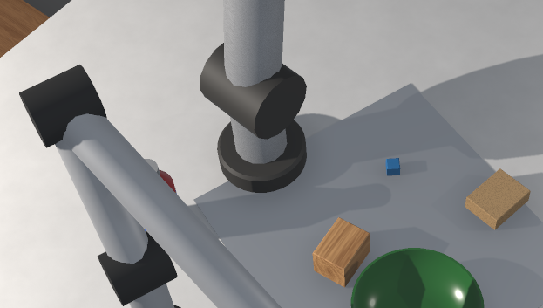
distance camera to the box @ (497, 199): 1225 millimeters.
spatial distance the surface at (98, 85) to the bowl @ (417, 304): 572 millimeters.
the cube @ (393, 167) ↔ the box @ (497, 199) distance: 137 millimeters.
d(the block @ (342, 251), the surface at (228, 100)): 226 millimeters.
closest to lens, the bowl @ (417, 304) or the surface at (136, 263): The surface at (136, 263).
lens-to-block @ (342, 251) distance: 1173 millimeters.
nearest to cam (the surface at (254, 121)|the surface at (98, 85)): The surface at (254, 121).
